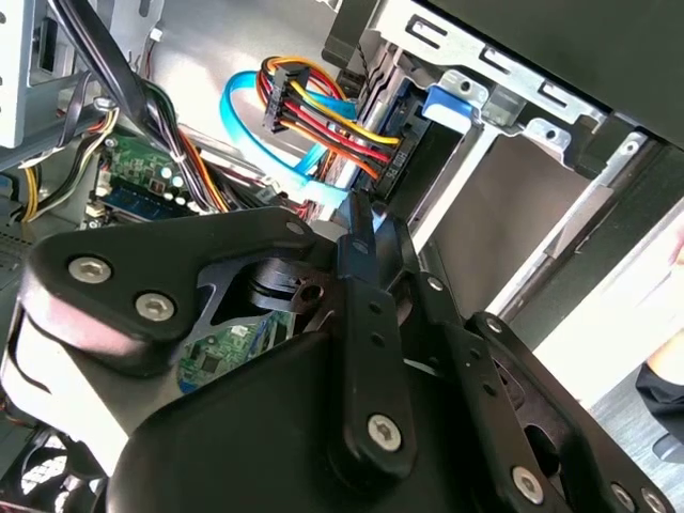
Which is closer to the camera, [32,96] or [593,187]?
[593,187]

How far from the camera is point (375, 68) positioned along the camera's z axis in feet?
0.770

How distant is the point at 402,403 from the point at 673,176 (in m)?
0.132

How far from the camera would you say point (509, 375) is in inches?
4.12

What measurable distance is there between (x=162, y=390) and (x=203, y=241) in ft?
0.106

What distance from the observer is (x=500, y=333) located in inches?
4.56

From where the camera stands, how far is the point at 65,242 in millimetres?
73

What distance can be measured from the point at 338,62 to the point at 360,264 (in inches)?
2.52

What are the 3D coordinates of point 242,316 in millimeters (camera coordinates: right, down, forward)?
(-25, 16, 107)

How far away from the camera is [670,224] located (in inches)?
13.40

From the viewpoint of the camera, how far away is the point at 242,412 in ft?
0.215

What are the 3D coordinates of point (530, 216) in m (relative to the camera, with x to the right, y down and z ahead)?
(0.094, -0.019, 0.210)

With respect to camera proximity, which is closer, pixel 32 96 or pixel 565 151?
pixel 565 151

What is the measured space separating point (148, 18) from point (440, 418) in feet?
0.794

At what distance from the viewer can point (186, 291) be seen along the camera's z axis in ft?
0.248

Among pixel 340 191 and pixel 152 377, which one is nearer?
pixel 152 377

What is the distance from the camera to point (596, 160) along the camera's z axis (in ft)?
0.465

